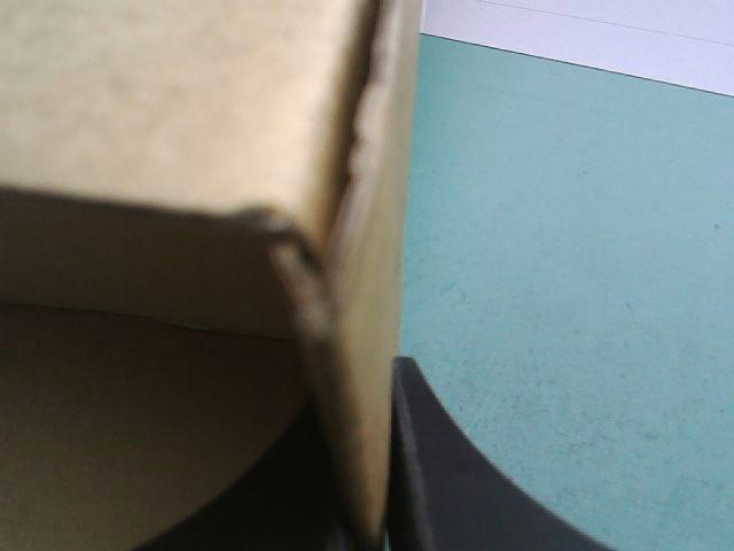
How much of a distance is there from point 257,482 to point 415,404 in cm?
3.2

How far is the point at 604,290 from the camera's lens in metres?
0.31

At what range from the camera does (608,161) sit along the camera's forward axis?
373 mm

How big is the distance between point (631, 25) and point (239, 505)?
528 mm

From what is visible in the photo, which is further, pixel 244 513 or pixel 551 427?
pixel 551 427

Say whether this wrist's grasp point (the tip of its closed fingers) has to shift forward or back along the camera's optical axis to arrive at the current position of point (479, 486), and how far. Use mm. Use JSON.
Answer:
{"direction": "back", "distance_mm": 49}

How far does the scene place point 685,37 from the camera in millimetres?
477

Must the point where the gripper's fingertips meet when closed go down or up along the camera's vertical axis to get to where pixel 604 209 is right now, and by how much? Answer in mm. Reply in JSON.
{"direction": "up", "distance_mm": 56}

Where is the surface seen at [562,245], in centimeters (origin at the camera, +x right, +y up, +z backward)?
(11.4, 0.2, -32.8)

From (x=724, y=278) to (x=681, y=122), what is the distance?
138 millimetres

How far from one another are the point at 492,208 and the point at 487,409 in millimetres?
129

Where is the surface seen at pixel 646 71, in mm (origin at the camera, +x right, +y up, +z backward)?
(217, 137, -442)

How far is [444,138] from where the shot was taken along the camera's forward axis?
383 millimetres

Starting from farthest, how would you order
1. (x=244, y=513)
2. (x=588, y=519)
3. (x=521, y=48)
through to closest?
(x=521, y=48)
(x=588, y=519)
(x=244, y=513)

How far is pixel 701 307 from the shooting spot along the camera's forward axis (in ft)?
1.00

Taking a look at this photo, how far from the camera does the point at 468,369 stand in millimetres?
276

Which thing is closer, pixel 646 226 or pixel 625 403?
pixel 625 403

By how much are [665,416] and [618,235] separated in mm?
110

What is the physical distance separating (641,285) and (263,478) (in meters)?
0.29

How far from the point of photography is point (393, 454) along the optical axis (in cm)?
9.1

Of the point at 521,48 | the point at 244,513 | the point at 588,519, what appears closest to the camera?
the point at 244,513

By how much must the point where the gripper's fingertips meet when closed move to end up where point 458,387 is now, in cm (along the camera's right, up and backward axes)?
(4.3, -3.4, -14.8)

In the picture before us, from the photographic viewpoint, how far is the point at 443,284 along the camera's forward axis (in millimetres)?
307

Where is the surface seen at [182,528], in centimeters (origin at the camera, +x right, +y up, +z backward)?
(-2.0, -3.0, -6.1)

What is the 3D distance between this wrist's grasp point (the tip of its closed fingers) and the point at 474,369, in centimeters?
16.4

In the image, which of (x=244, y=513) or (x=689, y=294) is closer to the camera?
(x=244, y=513)

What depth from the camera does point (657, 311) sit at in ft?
0.99
